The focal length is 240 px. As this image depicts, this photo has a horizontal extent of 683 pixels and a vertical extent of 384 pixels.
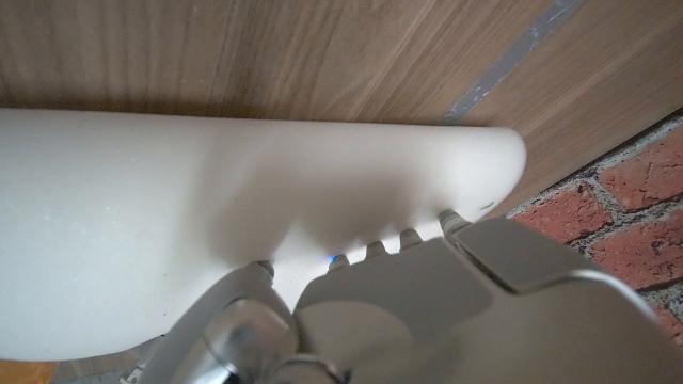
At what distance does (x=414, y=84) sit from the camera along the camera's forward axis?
0.109 m

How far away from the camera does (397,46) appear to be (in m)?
0.094

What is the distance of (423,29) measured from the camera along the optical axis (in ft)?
0.302

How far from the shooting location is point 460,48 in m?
0.101

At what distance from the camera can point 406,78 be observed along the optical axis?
10.5 cm

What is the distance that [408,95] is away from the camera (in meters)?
0.113

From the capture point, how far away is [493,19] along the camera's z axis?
0.314 feet

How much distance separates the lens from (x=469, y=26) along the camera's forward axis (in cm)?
9.5
